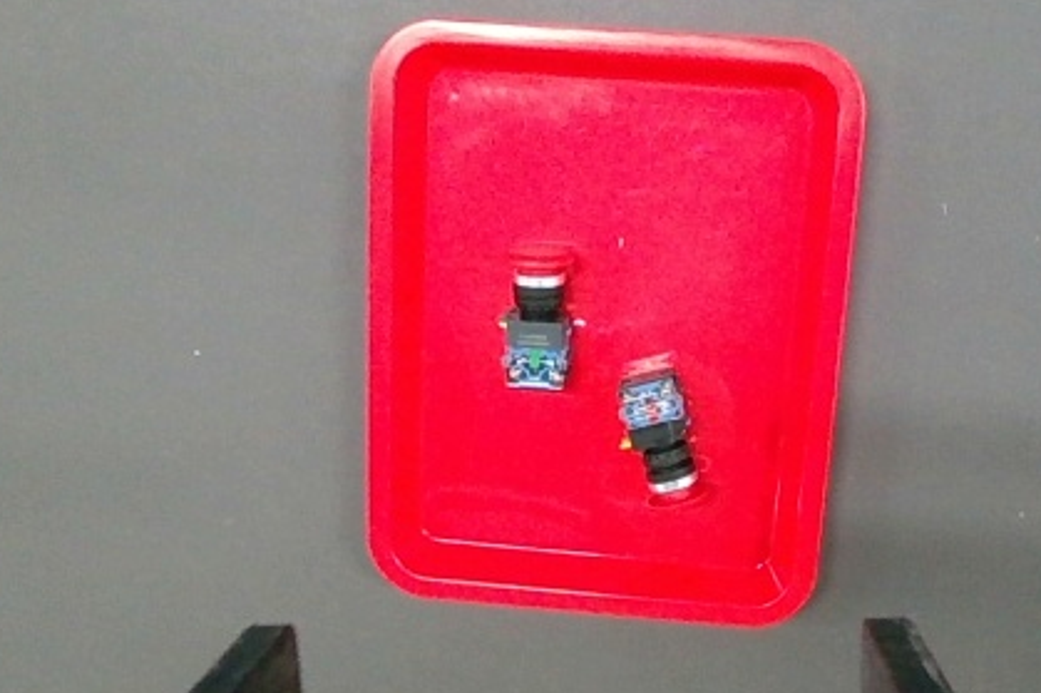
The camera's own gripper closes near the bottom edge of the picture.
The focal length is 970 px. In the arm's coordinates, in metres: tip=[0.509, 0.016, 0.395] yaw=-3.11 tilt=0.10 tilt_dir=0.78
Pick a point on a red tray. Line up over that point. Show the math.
Red tray: at (684, 162)
Where the gripper would land: (681, 318)
Error right in the picture ≈ 0.004 m
Error up in the picture ≈ 0.089 m
Picture right, in the arm's axes = (cos(yaw), sin(yaw)) = (cos(-3.11), sin(-3.11)) = (-1.000, -0.032)
Picture up, in the arm's axes = (-sin(yaw), cos(yaw)) = (0.032, -1.000)
Move = error right × picture right + error up × picture up = 0.004 × (-1.000, -0.032) + 0.089 × (0.032, -1.000) = (-0.001, -0.089) m
New position = tip + move = (0.509, 0.016) + (-0.001, -0.089) = (0.508, -0.073) m
Distance to move = √((-0.001)² + (-0.089)²) = 0.089 m
Lined up before the move (within 0.02 m)? 0.089 ≥ 0.02, so no
